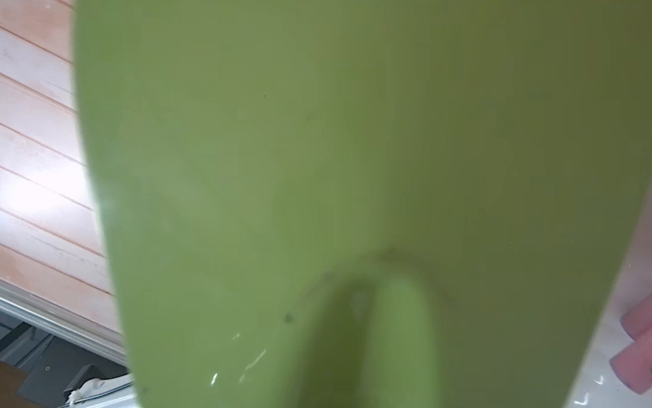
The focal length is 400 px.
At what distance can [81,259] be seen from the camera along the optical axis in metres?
0.719

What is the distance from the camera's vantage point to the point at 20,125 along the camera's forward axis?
65.8 cm

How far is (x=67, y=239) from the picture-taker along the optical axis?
71.1cm

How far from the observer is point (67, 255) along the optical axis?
72.1 cm

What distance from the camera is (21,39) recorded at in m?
0.612

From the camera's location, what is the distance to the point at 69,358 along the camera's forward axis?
0.796 m

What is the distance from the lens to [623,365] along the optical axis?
25.5cm

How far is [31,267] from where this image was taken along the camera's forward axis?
29.17 inches

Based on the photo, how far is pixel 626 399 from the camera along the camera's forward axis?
282 mm
